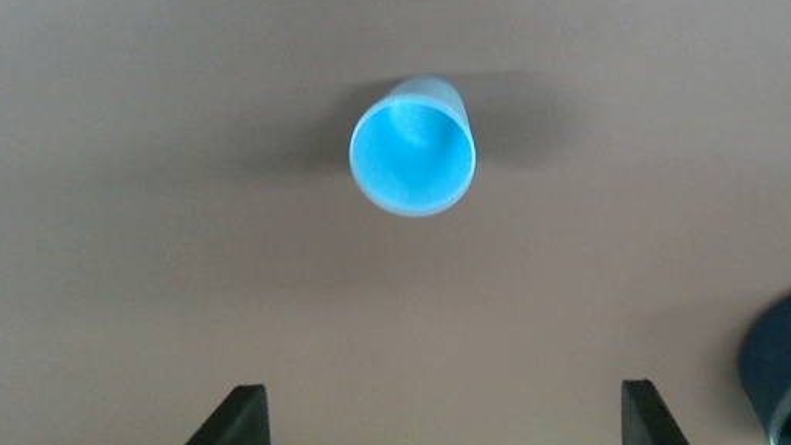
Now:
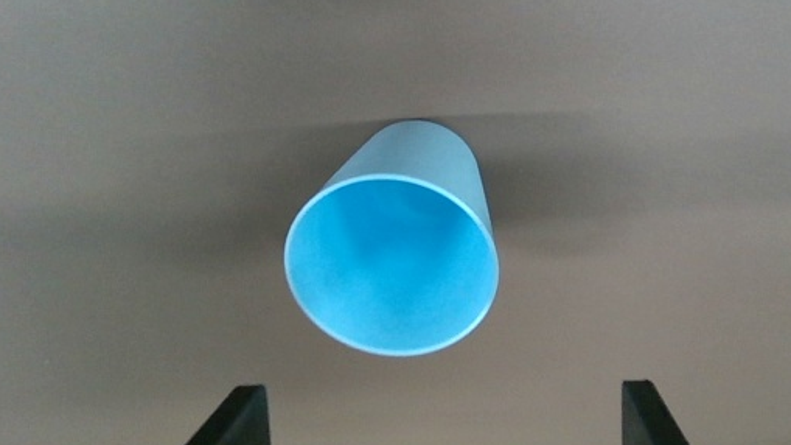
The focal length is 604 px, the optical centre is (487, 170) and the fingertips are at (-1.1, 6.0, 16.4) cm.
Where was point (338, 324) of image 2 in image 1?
[377, 198]
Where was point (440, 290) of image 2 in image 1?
[440, 180]
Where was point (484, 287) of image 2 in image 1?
[468, 177]
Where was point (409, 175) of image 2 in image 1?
[424, 99]
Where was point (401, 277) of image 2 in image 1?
[415, 178]
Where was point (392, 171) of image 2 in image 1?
[413, 97]
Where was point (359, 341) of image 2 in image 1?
[391, 207]
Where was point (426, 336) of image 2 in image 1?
[431, 205]
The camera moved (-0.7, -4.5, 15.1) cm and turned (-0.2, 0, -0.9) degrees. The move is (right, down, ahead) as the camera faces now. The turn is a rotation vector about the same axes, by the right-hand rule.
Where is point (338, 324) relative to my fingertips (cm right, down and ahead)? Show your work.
In image 1: (377, 198)
Lens distortion: small
With the camera's turn undone = (377, 198) rotated by (0.2, 0, 0.9) degrees = (377, 194)
Shift in y = 194 - 324 = -130 px
Pixels from centre = 194 - 170 = 24 px
Depth = (focal length · move down - pixels from centre · move ahead) / shift = (604 · (-4.5) - 24 · 15.1) / (-130) = (-2718 - 362.4) / (-130) = -3080.4 / (-130) = 23.7 cm
Right of the camera = (x - centre x) · depth / focal length = (338 - 487) · 23.7 / 604 = -5.8 cm
Down from the camera = (y - centre y) · depth / focal length = (324 - 170) · 23.7 / 604 = 6.0 cm
Offset = (right, down, depth) - fingertips = (-5.8, 6.0, 23.7) - (-1.1, 6.0, 16.4) = (-4.7, 0.0, 7.3) cm
Would closing now pinch that exact spot? no
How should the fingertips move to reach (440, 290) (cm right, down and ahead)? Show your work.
In image 1: (440, 180)
Lens distortion: small
With the camera's turn undone = (440, 180) rotated by (0.2, 0, 0.9) degrees = (440, 177)
Shift in y = 177 - 290 = -113 px
Pixels from centre = 177 - 170 = 7 px
Depth = (focal length · move down - pixels from centre · move ahead) / shift = (604 · (-4.5) - 7 · 15.1) / (-113) = (-2718 - 105.7) / (-113) = -2823.7 / (-113) = 25.0 cm
Right of the camera = (x - centre x) · depth / focal length = (440 - 487) · 25.0 / 604 = -1.9 cm
Down from the camera = (y - centre y) · depth / focal length = (290 - 170) · 25.0 / 604 = 5.0 cm
Offset = (right, down, depth) - fingertips = (-1.9, 5.0, 25.0) - (-1.1, 6.0, 16.4) = (-0.8, -1.0, 8.6) cm
Would closing now pinch that exact spot? no
